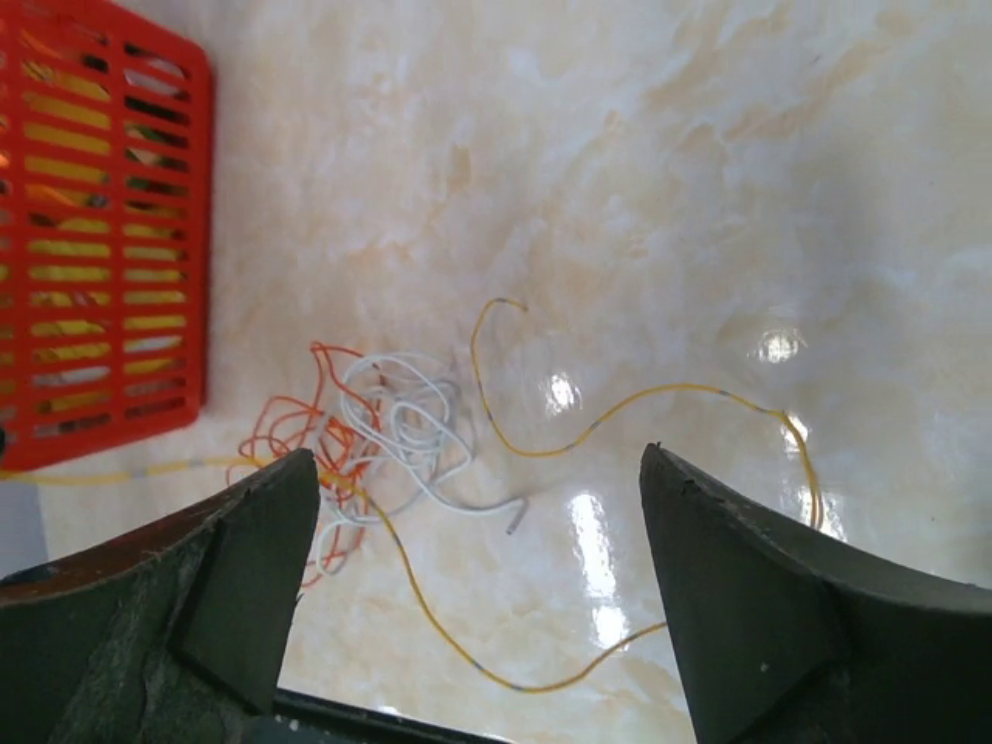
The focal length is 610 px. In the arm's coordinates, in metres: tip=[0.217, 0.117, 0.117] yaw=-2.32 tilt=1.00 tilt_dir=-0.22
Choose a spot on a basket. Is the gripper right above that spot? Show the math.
Basket: at (104, 92)
Spot straight below the gripper: (657, 416)
Error right in the image ≈ -0.297 m
Error up in the image ≈ 0.169 m
Image right, in the arm's axes = (cos(yaw), sin(yaw)) = (cos(-2.32), sin(-2.32)) = (-0.681, -0.732)
Image up, in the arm's axes = (-sin(yaw), cos(yaw)) = (0.732, -0.681)
Move = error right × image right + error up × image up = -0.297 × (-0.681, -0.732) + 0.169 × (0.732, -0.681) = (0.326, 0.102) m
Goal = tip + move = (0.217, 0.117) + (0.326, 0.102) = (0.543, 0.219) m
Distance to move = √(0.326² + 0.102²) = 0.342 m
Lined up (within 0.02 m)? 0.342 ≥ 0.02, so no
